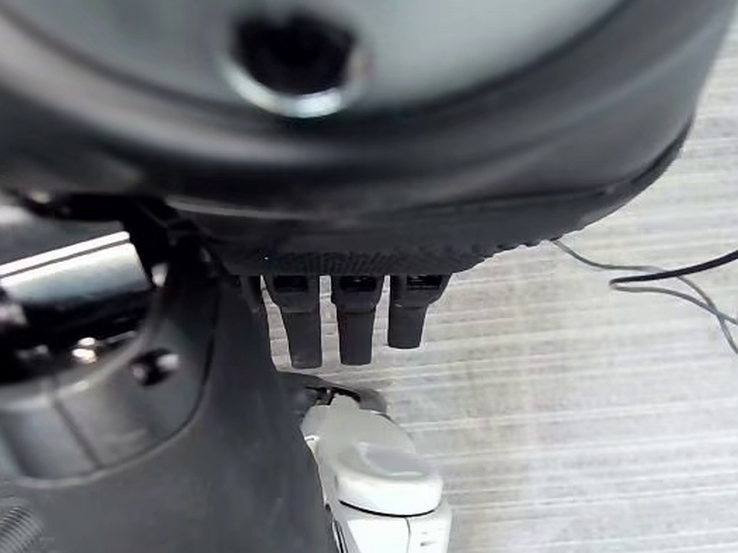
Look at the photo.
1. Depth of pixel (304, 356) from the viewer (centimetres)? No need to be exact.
Somewhere near 18 centimetres.
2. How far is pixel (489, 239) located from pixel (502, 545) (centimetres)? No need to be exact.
Looks like 67 centimetres.
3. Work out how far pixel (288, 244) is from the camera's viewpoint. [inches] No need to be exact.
The depth is 3 inches.
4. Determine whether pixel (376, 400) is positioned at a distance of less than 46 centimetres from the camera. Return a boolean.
False
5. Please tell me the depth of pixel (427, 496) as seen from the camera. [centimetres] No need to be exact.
31 centimetres, roughly.
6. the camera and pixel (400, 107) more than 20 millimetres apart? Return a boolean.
True
